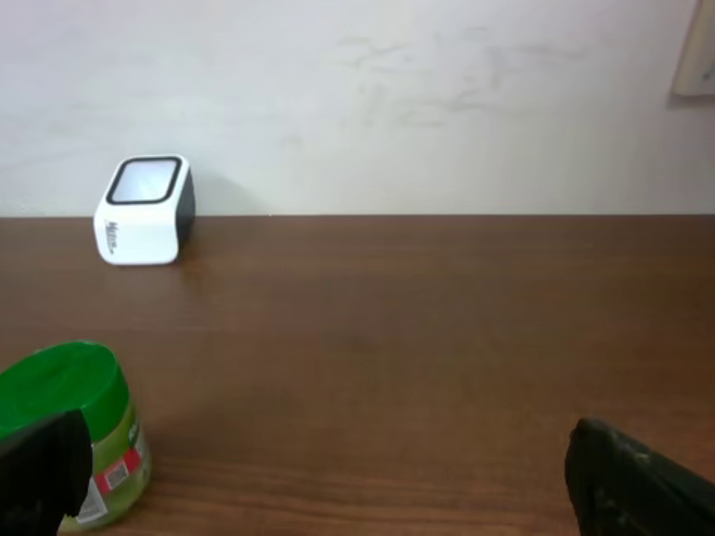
The depth of the point at (x=370, y=343) is 0.399 m.
Of the point at (x=227, y=49) and the point at (x=589, y=213), the camera is farther from the point at (x=589, y=213).
From the viewpoint of this photo, the point at (x=8, y=417) is 0.211 m away.
The point at (x=332, y=344) sits 0.396 m from the camera.
Checking the point at (x=368, y=495) against the point at (x=245, y=110), the farther from the camera turns out to be the point at (x=245, y=110).
